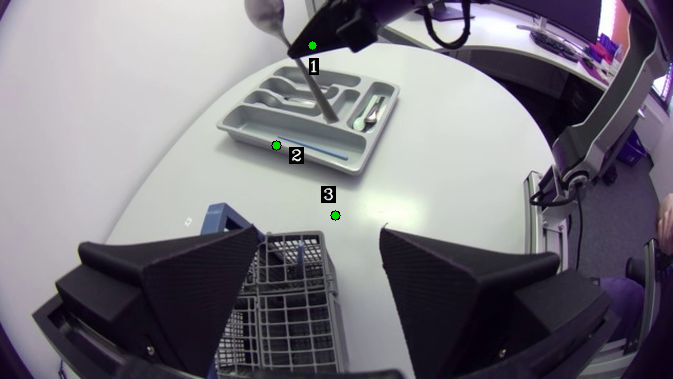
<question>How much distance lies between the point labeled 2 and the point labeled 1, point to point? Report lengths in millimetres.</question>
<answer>Approx. 278 millimeters.</answer>
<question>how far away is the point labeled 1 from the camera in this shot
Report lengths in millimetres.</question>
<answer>Approx. 195 millimeters.</answer>
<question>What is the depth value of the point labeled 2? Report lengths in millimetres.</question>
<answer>Approx. 452 millimeters.</answer>
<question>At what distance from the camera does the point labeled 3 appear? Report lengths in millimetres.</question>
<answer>Approx. 390 millimeters.</answer>
